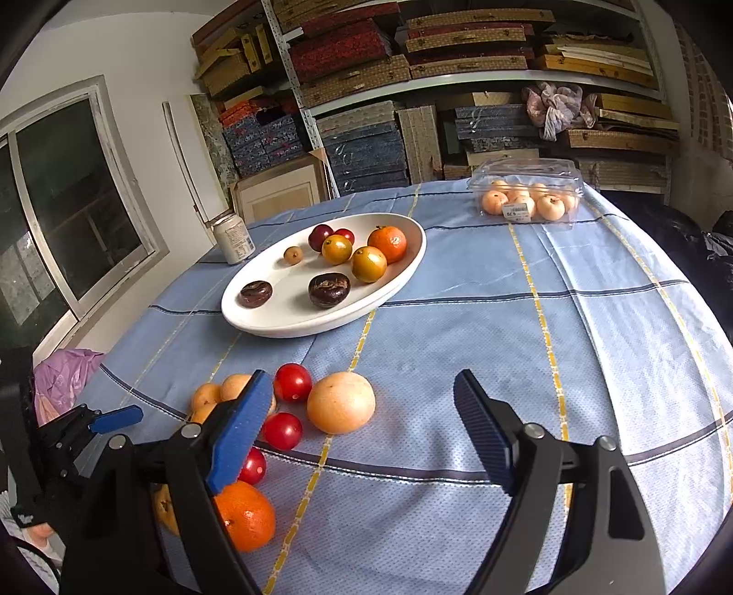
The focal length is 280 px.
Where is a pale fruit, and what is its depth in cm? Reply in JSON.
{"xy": [342, 403], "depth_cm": 17.1}
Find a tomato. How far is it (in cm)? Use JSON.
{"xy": [291, 385], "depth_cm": 20.0}
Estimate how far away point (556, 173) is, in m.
0.303
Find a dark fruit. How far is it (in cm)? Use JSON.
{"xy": [329, 290], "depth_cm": 28.2}
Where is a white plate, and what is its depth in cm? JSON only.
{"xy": [288, 312], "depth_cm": 30.9}
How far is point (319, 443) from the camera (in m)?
0.179
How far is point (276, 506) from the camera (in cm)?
14.3
